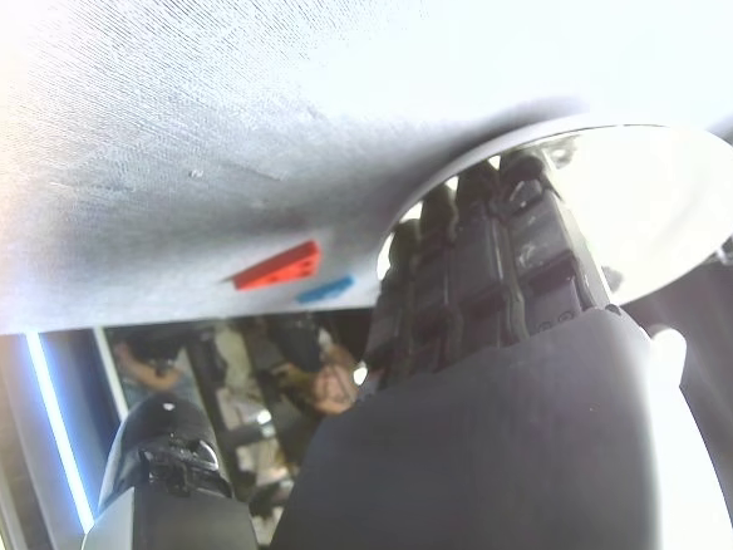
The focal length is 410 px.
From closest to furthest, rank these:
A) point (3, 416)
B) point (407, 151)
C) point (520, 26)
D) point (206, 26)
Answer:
point (206, 26) → point (520, 26) → point (407, 151) → point (3, 416)

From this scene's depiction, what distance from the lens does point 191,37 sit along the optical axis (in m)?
0.08

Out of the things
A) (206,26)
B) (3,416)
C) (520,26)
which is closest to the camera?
(206,26)

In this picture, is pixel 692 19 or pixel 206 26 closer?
pixel 206 26

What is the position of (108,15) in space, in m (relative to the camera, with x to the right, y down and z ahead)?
(-0.039, -0.039, 0.067)

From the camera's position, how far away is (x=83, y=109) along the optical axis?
83mm

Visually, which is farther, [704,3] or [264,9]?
[704,3]

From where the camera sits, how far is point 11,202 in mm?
102

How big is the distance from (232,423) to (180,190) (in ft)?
6.82

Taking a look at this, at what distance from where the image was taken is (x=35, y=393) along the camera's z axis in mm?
416

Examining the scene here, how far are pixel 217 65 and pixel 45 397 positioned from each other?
475 millimetres

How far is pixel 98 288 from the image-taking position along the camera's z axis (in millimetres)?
178

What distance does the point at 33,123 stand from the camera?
0.08 m

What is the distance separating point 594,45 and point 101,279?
0.636 ft

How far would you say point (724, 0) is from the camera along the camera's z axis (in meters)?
0.12

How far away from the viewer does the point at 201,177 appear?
0.12 metres

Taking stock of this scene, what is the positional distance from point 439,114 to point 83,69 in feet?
0.32

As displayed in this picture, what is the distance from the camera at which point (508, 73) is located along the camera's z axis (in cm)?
12.6

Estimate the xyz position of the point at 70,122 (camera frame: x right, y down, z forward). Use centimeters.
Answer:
(-5.7, -2.9, 8.5)

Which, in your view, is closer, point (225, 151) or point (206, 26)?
point (206, 26)

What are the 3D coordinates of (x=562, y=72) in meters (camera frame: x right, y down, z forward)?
(0.066, -0.068, 0.137)

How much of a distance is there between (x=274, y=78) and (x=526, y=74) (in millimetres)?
82

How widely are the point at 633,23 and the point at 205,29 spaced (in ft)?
0.40
